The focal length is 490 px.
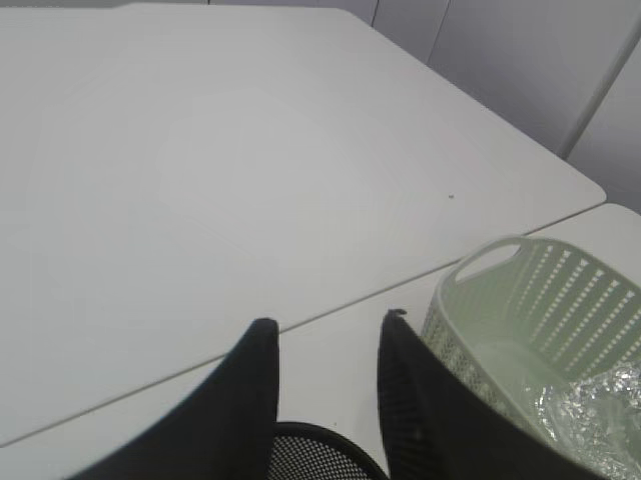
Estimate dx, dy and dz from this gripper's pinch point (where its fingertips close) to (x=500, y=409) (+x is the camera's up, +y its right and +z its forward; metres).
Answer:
(-0.060, 0.087, 0.125)

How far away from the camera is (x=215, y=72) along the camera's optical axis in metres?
0.621

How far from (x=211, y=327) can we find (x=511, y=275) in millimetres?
211

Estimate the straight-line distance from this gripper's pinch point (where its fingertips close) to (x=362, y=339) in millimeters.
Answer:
239

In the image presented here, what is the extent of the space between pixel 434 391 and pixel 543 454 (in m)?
0.021

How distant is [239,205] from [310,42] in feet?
1.419

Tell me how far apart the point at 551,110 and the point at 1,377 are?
2.334 ft

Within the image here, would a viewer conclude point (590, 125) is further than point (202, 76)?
Yes

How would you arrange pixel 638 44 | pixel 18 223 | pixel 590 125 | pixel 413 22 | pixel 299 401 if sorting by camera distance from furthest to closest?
pixel 413 22
pixel 590 125
pixel 638 44
pixel 18 223
pixel 299 401

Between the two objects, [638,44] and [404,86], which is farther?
[404,86]

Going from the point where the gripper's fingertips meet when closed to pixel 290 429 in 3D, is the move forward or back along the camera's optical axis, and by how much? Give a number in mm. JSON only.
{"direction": "forward", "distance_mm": 36}

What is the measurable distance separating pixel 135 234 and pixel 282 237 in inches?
4.58

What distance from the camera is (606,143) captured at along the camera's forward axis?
64.9 centimetres

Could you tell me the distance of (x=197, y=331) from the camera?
32.8 centimetres

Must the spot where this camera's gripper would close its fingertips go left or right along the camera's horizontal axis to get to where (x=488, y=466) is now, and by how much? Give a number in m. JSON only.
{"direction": "right", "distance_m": 0.019}

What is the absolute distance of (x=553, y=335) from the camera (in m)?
0.365

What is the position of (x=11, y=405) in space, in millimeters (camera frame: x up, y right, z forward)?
(-98, -167, 268)

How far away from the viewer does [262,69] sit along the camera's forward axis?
2.166 ft

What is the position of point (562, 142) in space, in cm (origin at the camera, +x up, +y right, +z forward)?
(11.5, 34.2, 70.2)

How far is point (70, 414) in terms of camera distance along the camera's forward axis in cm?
27.1

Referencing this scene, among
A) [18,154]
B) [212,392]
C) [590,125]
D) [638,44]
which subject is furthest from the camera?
[590,125]

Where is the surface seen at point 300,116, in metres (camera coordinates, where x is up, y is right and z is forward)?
(0.127, -0.023, 0.584)

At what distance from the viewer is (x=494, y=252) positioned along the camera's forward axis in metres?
0.444

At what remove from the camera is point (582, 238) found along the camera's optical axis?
1.701 feet

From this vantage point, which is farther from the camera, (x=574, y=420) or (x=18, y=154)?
(x=18, y=154)

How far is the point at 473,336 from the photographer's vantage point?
36.5cm

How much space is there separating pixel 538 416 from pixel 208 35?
0.621 meters
